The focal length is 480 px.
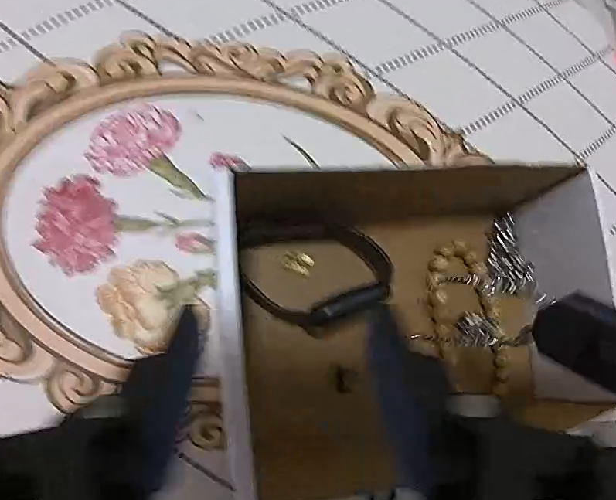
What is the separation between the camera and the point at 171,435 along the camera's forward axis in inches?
3.57

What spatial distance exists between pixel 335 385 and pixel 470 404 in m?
0.141

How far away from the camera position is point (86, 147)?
0.217 meters

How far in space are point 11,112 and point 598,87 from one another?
413 mm

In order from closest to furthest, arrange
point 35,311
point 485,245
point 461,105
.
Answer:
point 35,311, point 485,245, point 461,105

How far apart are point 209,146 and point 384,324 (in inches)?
5.98

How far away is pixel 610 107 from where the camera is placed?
31.4cm

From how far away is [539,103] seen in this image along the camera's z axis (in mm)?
293

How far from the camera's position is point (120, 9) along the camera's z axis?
0.770 ft

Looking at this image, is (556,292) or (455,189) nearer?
(455,189)

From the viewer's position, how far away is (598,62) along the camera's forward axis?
1.059 feet

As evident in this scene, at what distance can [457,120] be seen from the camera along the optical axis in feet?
0.891

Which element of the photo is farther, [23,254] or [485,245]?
[485,245]

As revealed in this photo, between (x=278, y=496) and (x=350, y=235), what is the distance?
0.120m

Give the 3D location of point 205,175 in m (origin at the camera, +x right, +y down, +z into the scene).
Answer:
(-0.051, -0.037, 0.230)

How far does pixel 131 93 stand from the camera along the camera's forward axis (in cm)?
22.8

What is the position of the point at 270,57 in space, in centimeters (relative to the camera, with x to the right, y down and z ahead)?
(-2.0, -10.8, 25.0)

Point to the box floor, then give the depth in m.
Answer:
(341,379), 0.225 m
